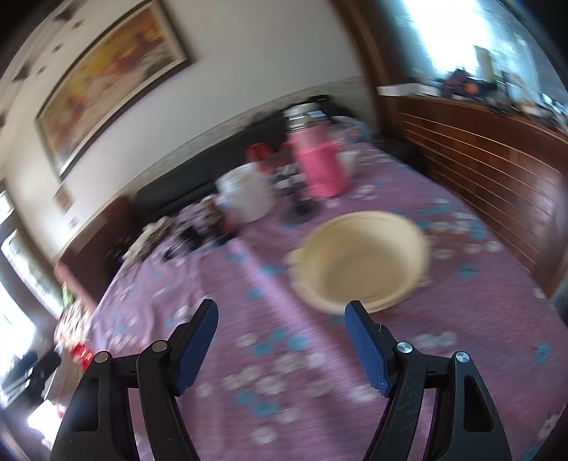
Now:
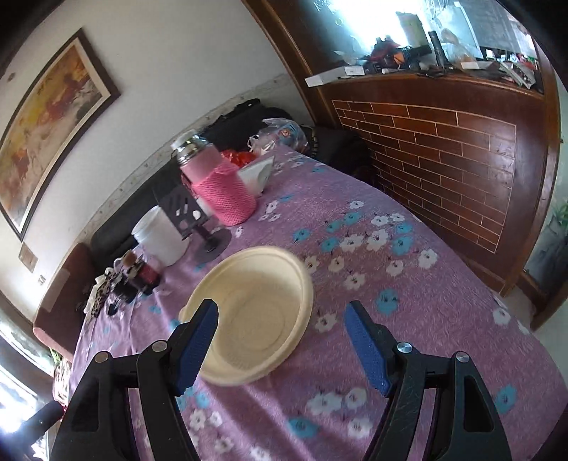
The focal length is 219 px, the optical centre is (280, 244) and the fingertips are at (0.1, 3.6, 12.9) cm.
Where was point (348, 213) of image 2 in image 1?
[436, 205]
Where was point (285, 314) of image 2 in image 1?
[392, 270]
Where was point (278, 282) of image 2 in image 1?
[387, 244]
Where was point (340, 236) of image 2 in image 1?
[431, 220]
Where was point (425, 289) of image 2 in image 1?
[493, 266]
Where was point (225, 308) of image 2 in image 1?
[331, 259]
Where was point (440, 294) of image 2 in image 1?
[504, 271]
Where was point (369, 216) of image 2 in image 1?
[452, 211]
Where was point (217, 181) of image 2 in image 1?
[325, 153]
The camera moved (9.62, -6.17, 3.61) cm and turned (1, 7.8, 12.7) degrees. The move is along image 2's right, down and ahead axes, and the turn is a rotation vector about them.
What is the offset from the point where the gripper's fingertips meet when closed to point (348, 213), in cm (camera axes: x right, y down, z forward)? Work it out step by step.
Match in image 1: (436, 205)
Lens distortion: too large to triangulate
Depth ≈ 25.2 cm
Right of the camera ≈ 8.2 cm
Down from the camera ≈ -3.7 cm
From the fingertips = (right, down, depth) − fingertips = (8.2, -3.7, 25.2) − (0.1, 3.6, 12.9) = (8.1, -7.3, 12.3) cm
Between the fingers? no
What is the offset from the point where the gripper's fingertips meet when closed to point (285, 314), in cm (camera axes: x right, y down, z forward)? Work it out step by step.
Match in image 1: (392, 270)
Lens distortion: too large to triangulate
Depth ≈ 21.7 cm
Right of the camera ≈ 0.5 cm
Down from the camera ≈ 7.2 cm
From the fingertips = (right, down, depth) − fingertips = (0.5, 7.2, 21.7) − (0.1, 3.6, 12.9) = (0.4, 3.6, 8.8) cm
Between the fingers? no
